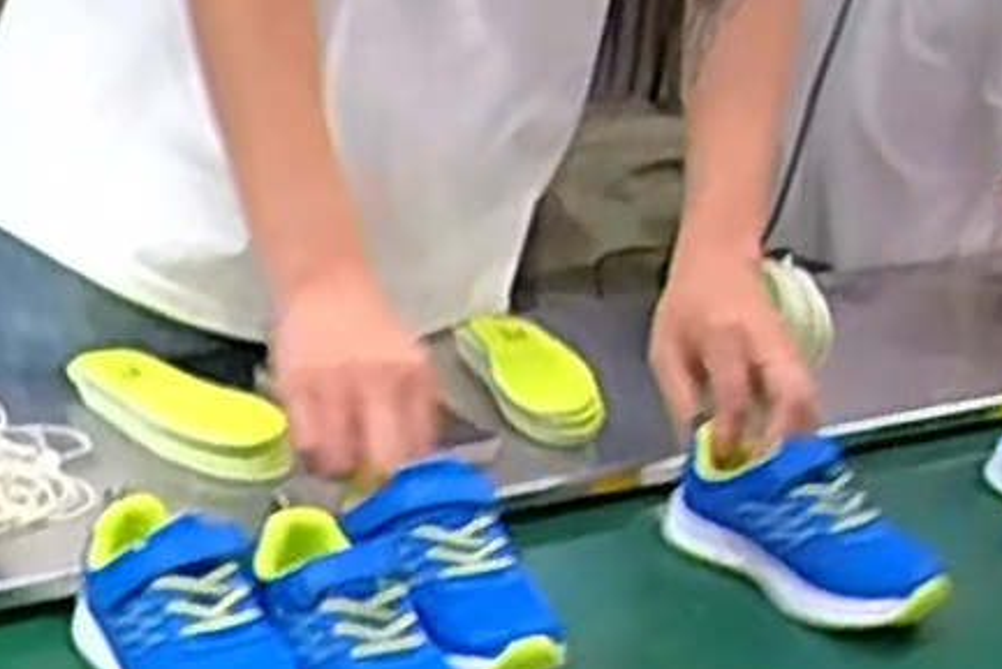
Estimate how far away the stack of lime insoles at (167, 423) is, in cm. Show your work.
Edge pixels: (66, 375), (293, 457)
True size across the line of sight ~ 13.3 cm
Size in the image = sqrt((293 - 66)**2 + (457 - 375)**2) = 241 px
Focal length ~ 1840 px
Depth = focal length * true size / size in the image = 1840 * 13.3 / 241 = 101.5 cm
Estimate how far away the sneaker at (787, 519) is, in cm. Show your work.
Edge pixels: (690, 452), (944, 601)
True size across the line of sight ~ 15.8 cm
Size in the image = sqrt((944 - 690)**2 + (601 - 452)**2) = 294 px
Depth = focal length * true size / size in the image = 1840 * 15.8 / 294 = 98.9 cm
